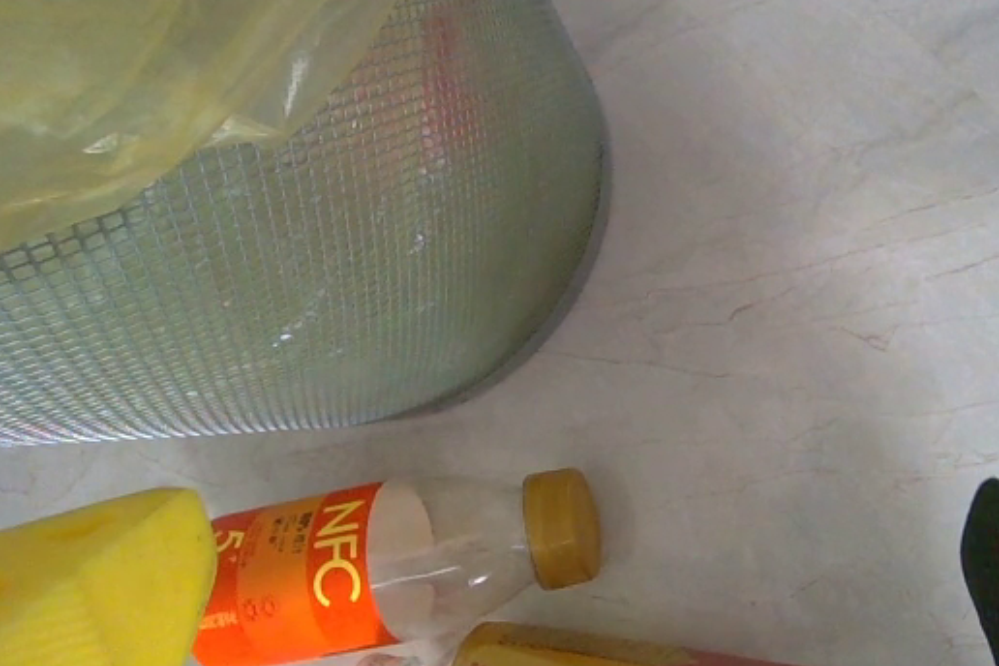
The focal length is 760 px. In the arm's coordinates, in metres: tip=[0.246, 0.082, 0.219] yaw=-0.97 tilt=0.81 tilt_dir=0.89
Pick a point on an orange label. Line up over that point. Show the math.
Orange label: pixel (289, 597)
Spot straight below the gripper: (749, 494)
Gap right in the picture ≈ -0.154 m
Gap up in the picture ≈ -0.034 m
Picture right, in the arm's axes = (cos(yaw), sin(yaw)) = (cos(-0.97), sin(-0.97)) = (0.565, -0.825)
Picture up, in the arm's axes = (-sin(yaw), cos(yaw)) = (0.825, 0.565)
Move = gap right × picture right + gap up × picture up = -0.154 × (0.565, -0.825) + (-0.034) × (0.825, 0.565) = (-0.115, 0.108) m
New position = tip + move = (0.246, 0.082) + (-0.115, 0.108) = (0.131, 0.190) m
Distance to move = √((-0.115)² + 0.108²) = 0.158 m
Lined up before moving (within 0.02 m)? 0.158 ≥ 0.02, so no
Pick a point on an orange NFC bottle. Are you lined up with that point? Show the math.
Orange NFC bottle: pixel (376, 564)
Spot straight below the gripper: (749, 494)
Gap right in the picture ≈ -0.123 m
Gap up in the picture ≈ -0.022 m
Picture right, in the arm's axes = (cos(yaw), sin(yaw)) = (cos(-0.97), sin(-0.97)) = (0.565, -0.825)
Picture up, in the arm's axes = (-sin(yaw), cos(yaw)) = (0.825, 0.565)
Move = gap right × picture right + gap up × picture up = -0.123 × (0.565, -0.825) + (-0.022) × (0.825, 0.565) = (-0.088, 0.089) m
New position = tip + move = (0.246, 0.082) + (-0.088, 0.089) = (0.158, 0.171) m
Distance to move = √((-0.088)² + 0.089²) = 0.125 m
Lined up (within 0.02 m)? 0.125 ≥ 0.02, so no
